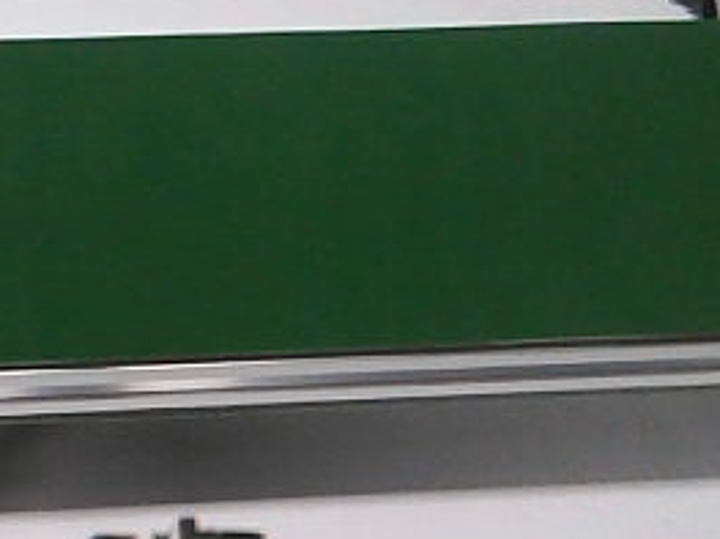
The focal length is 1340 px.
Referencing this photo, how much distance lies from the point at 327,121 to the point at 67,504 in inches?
6.03

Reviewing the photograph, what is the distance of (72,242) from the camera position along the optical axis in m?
0.402

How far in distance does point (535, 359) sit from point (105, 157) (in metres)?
0.149

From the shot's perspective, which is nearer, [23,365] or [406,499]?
[23,365]

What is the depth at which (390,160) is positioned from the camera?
44.5 cm

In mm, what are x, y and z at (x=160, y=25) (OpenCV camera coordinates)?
(-88, -108, 593)

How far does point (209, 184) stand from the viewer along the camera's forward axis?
42.6cm

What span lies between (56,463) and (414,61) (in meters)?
0.188

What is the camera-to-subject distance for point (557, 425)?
0.470 m

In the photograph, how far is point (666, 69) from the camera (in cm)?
49.5

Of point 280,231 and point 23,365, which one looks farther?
point 280,231

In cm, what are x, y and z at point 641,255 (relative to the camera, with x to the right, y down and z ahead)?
(8.5, -0.4, 42.8)

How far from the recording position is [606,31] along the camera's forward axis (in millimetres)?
505

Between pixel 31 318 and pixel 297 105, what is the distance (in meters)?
0.129

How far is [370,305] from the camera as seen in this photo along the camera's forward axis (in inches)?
15.73

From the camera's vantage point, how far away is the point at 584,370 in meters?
0.405

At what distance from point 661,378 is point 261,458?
5.02 inches

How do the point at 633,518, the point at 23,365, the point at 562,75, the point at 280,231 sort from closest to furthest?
the point at 23,365 → the point at 280,231 → the point at 633,518 → the point at 562,75

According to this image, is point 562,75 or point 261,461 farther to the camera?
point 562,75

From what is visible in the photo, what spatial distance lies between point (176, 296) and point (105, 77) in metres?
0.104

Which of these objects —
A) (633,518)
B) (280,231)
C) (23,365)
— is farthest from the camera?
(633,518)

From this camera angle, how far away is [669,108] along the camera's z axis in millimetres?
480

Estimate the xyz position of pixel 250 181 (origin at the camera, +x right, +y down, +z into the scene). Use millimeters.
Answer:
(-35, -28, 430)
